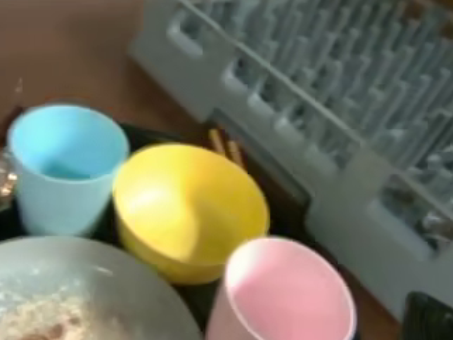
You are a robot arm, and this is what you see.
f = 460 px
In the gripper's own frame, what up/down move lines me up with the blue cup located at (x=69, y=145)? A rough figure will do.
7 centimetres down
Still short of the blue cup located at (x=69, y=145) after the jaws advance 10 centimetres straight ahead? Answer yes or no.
yes
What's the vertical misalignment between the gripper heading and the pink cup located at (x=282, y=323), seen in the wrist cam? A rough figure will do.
17 centimetres down
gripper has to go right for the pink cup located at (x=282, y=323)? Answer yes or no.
yes
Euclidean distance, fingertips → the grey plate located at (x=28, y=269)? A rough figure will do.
24 centimetres
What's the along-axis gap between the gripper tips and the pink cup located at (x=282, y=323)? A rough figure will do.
16 centimetres
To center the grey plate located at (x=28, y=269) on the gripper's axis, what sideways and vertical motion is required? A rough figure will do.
10 centimetres to the left, 13 centimetres down
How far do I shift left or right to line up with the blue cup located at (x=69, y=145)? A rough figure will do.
8 centimetres to the left
